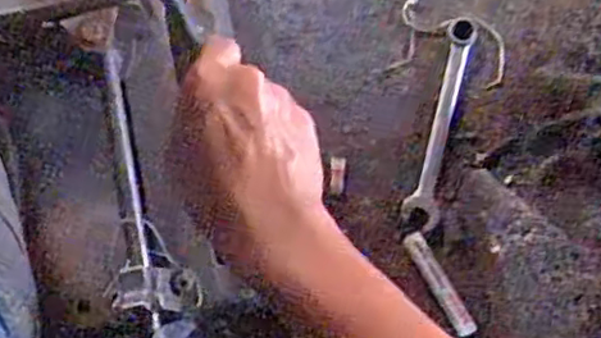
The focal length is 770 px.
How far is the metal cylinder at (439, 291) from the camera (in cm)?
66.6
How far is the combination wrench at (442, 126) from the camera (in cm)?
69.3
